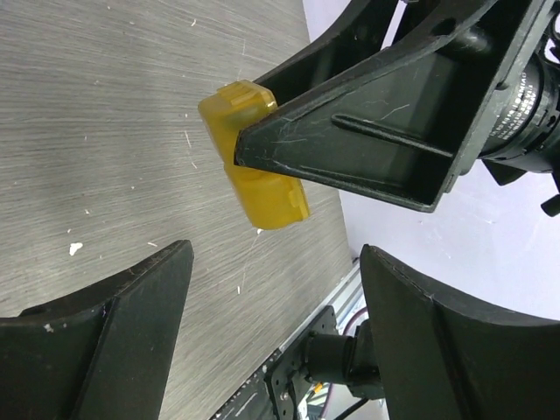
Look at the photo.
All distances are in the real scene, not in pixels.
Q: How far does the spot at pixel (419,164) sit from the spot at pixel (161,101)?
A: 261 mm.
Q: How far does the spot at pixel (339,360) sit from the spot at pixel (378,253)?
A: 355 mm.
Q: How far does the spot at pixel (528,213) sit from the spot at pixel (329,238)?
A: 342 mm.
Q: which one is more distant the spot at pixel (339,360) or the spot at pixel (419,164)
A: The spot at pixel (339,360).
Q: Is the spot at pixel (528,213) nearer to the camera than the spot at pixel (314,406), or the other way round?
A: The spot at pixel (314,406).
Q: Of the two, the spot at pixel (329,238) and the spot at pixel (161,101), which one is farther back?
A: The spot at pixel (329,238).
